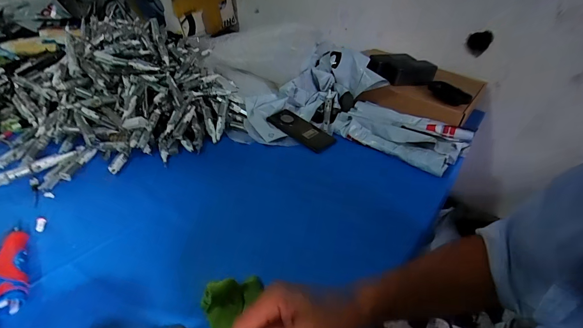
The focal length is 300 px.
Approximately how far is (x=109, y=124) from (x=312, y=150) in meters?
0.448

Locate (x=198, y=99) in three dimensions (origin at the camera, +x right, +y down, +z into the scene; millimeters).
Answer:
(-225, -157, 728)

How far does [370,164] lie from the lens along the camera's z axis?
667mm

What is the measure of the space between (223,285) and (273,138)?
37.4 centimetres

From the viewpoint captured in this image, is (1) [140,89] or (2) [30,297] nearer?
(2) [30,297]

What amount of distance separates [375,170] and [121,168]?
1.709 feet

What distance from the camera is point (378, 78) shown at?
70.7cm

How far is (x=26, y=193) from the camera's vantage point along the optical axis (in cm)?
51.6

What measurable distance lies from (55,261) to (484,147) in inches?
42.45

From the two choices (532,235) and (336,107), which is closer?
(532,235)

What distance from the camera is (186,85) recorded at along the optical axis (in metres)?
0.731

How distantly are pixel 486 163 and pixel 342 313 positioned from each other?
87.4 cm

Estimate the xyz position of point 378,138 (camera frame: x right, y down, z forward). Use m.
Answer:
(0.194, -0.057, 0.675)

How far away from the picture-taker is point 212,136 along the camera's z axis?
67.8 centimetres

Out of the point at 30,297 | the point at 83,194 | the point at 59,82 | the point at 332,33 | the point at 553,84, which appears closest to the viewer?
the point at 30,297

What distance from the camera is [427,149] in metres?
0.636

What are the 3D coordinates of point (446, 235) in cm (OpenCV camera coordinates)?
(51.5, 24.0, 100.5)

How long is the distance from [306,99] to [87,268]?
0.572 metres

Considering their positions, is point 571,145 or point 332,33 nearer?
point 571,145

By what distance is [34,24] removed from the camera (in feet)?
3.887

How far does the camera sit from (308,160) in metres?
0.678

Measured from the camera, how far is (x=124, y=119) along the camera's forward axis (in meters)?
0.618

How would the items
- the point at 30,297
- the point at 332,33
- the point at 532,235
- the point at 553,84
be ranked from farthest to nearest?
the point at 332,33 → the point at 553,84 → the point at 30,297 → the point at 532,235
